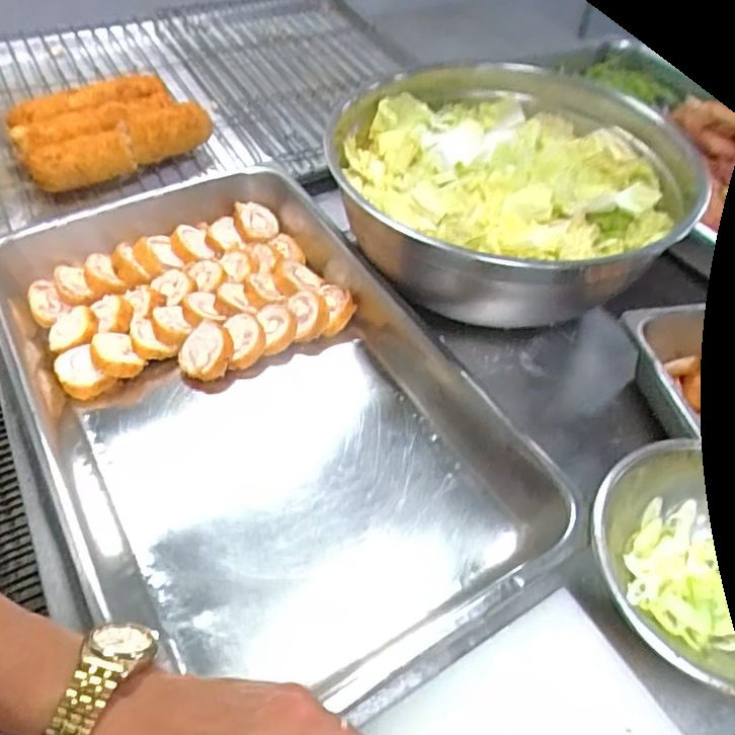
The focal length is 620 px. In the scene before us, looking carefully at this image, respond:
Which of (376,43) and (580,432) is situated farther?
(376,43)

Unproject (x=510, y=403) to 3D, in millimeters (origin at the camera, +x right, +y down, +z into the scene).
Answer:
(136, 34, 590)

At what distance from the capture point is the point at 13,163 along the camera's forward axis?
78.6 cm

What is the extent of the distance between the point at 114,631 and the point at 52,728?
5.3cm

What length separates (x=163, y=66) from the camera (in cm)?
93.3

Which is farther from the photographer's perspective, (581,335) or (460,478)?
(581,335)

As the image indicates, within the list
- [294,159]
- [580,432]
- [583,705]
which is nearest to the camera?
[583,705]

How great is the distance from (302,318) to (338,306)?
0.04m

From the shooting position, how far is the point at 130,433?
1.888 ft

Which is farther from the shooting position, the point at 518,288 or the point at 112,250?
the point at 112,250

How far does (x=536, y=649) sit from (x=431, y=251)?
312 mm

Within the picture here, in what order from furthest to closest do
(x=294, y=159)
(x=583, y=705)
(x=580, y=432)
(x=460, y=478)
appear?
(x=294, y=159), (x=580, y=432), (x=460, y=478), (x=583, y=705)

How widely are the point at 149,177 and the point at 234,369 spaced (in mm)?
326

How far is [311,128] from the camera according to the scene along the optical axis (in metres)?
0.83

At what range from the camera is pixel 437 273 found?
552 mm

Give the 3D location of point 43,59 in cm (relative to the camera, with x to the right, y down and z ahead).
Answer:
(-50.8, -48.2, 97.4)

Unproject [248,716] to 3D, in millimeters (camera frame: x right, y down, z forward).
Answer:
(-56, 164, 293)

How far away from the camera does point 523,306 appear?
56.1 centimetres

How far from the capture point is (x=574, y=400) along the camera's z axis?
608 millimetres

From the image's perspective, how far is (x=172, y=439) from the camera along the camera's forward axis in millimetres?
582

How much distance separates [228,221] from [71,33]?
570mm

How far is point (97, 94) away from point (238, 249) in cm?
30.2

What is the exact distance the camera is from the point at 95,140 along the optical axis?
707 millimetres
